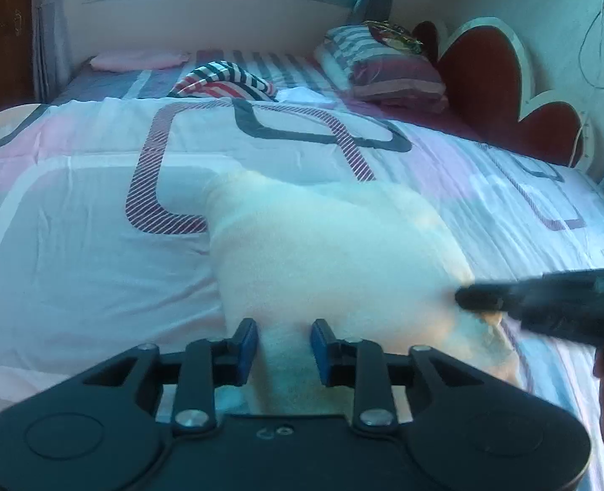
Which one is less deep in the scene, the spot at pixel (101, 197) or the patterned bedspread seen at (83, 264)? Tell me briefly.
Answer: Should be the patterned bedspread seen at (83, 264).
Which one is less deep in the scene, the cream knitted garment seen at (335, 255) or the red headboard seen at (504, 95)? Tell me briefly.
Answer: Should be the cream knitted garment.
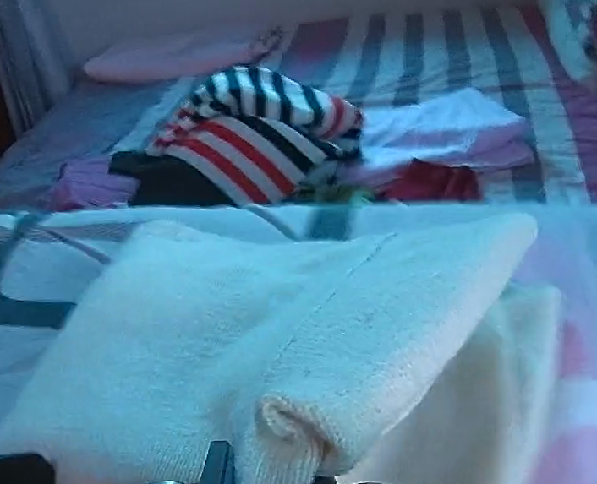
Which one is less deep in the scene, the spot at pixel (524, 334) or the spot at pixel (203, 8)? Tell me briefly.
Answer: Should be the spot at pixel (524, 334).
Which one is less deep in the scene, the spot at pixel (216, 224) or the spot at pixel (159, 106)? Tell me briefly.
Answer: Should be the spot at pixel (216, 224).
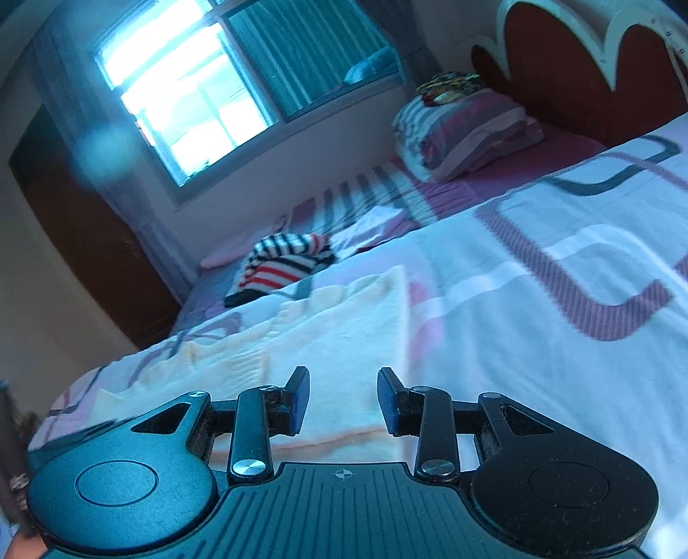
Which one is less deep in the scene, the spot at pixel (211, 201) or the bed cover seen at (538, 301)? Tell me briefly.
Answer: Should be the bed cover seen at (538, 301).
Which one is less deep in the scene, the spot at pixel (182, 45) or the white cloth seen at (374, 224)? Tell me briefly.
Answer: Should be the white cloth seen at (374, 224).
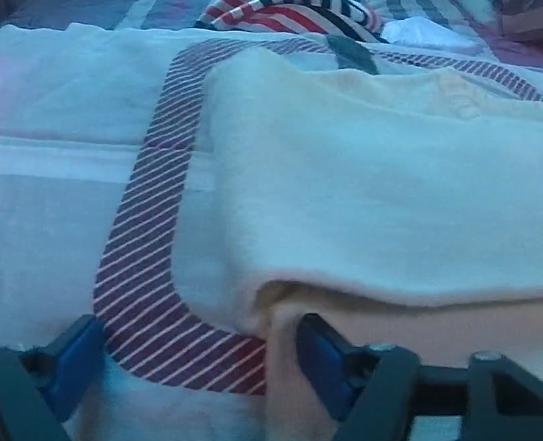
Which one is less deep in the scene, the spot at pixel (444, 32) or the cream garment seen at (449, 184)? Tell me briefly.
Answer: Should be the cream garment seen at (449, 184).
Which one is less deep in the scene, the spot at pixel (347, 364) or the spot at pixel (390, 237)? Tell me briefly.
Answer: Should be the spot at pixel (347, 364).
